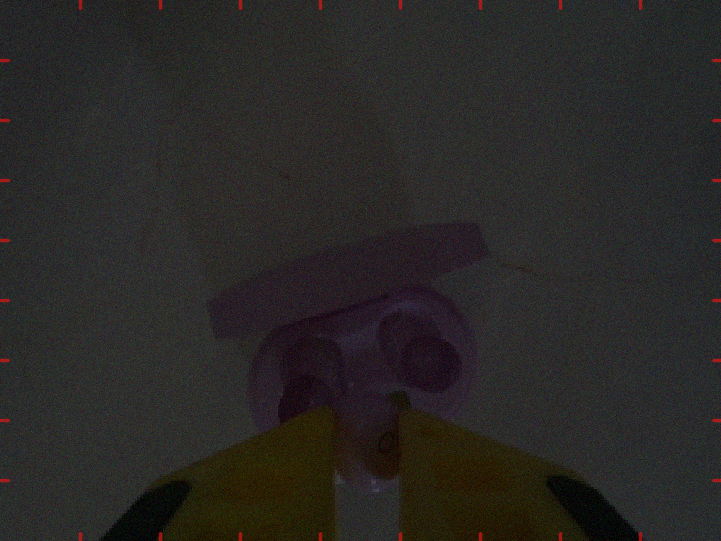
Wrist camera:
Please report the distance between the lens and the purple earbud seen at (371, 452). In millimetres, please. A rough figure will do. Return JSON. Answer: {"answer_mm": 87}
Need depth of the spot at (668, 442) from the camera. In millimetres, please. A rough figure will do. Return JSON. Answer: {"answer_mm": 145}
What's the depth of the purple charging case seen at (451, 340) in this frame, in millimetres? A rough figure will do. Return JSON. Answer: {"answer_mm": 117}
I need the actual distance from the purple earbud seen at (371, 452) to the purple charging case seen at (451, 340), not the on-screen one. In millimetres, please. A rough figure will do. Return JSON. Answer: {"answer_mm": 41}
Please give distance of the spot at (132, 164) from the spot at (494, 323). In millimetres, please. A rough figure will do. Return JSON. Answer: {"answer_mm": 113}
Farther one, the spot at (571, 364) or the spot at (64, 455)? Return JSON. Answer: {"answer": "spot at (571, 364)"}
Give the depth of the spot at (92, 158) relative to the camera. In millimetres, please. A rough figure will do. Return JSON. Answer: {"answer_mm": 117}
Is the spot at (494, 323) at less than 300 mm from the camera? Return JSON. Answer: {"answer": true}
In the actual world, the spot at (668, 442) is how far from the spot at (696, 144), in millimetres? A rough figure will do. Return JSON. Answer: {"answer_mm": 102}
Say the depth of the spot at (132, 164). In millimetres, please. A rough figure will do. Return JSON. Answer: {"answer_mm": 119}
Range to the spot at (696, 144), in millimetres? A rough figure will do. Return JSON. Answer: {"answer_mm": 153}
